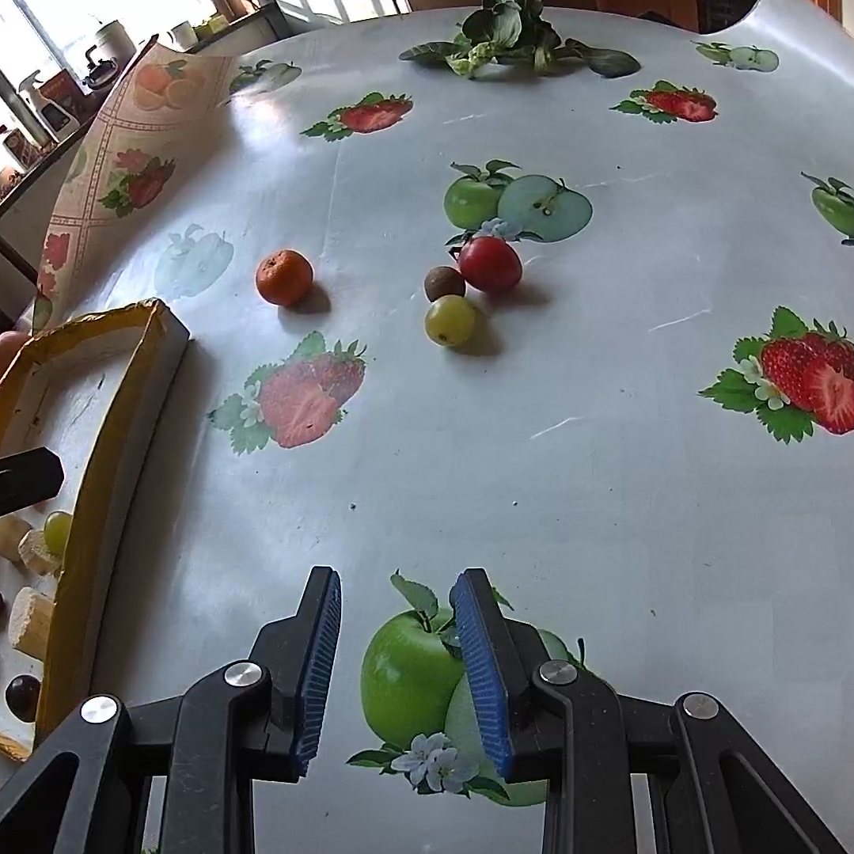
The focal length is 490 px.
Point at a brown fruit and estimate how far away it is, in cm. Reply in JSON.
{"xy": [444, 282], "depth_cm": 23.4}
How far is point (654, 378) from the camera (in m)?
0.19
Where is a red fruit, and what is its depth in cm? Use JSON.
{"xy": [489, 263], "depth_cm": 22.4}
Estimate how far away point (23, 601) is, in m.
0.21
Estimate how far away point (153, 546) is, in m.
0.24
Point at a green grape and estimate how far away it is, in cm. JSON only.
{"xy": [449, 320], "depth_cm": 22.1}
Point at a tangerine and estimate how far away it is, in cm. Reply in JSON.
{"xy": [283, 275], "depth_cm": 27.1}
